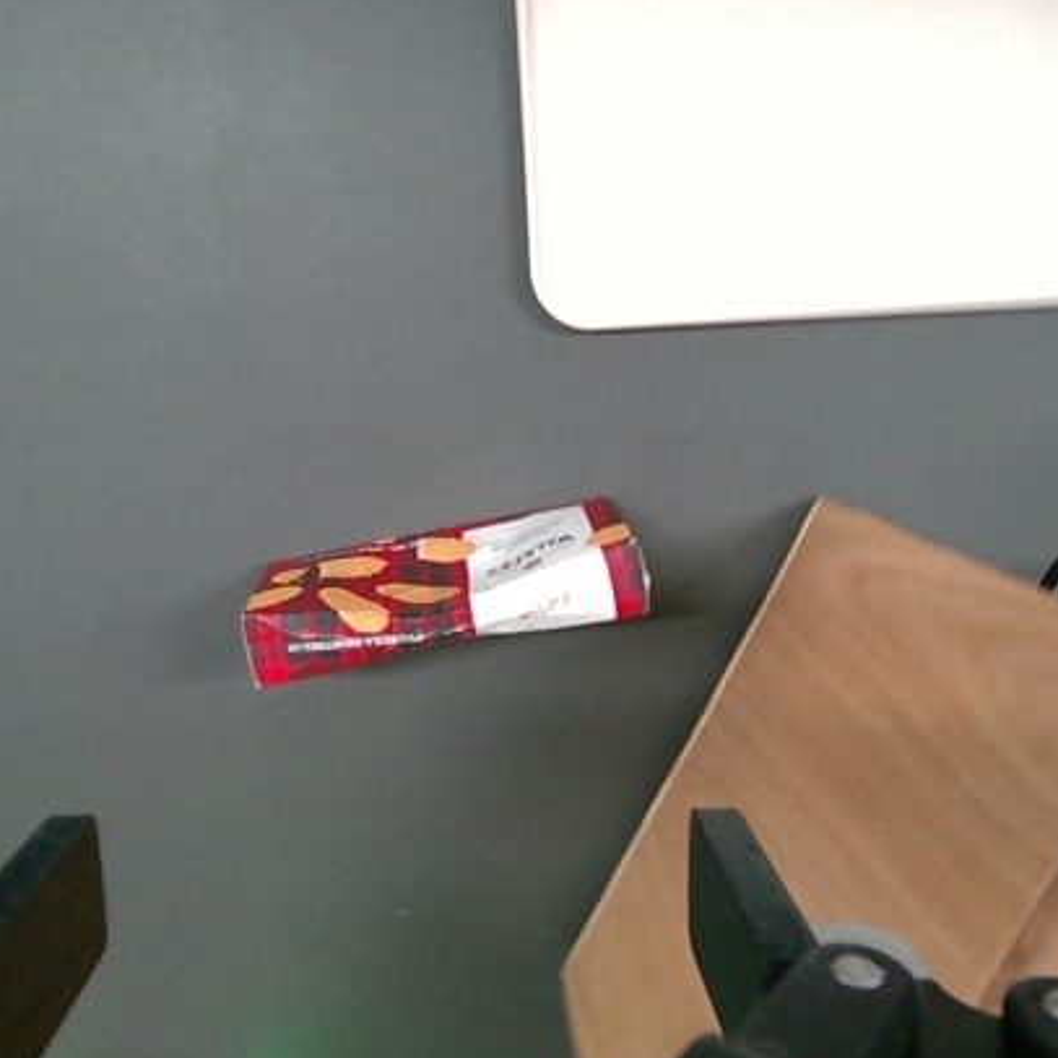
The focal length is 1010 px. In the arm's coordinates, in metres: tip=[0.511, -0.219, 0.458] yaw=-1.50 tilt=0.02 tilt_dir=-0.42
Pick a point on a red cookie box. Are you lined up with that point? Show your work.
Red cookie box: pixel (443, 591)
Spot straight below the gripper: (431, 476)
Gap right in the picture ≈ 0.006 m
Gap up in the picture ≈ -0.054 m
Picture right, in the arm's axes = (cos(yaw), sin(yaw)) = (cos(-1.50), sin(-1.50)) = (0.071, -0.997)
Picture up, in the arm's axes = (-sin(yaw), cos(yaw)) = (0.997, 0.071)
Move = gap right · picture right + gap up · picture up = 0.006 · (0.071, -0.997) + (-0.054) · (0.997, 0.071) = (-0.053, -0.010) m
New position = tip + move = (0.511, -0.219) + (-0.053, -0.010) = (0.458, -0.229) m
Length of the move = √((-0.053)² + (-0.010)²) = 0.054 m
Lined up (within 0.02 m)? 0.054 ≥ 0.02, so no
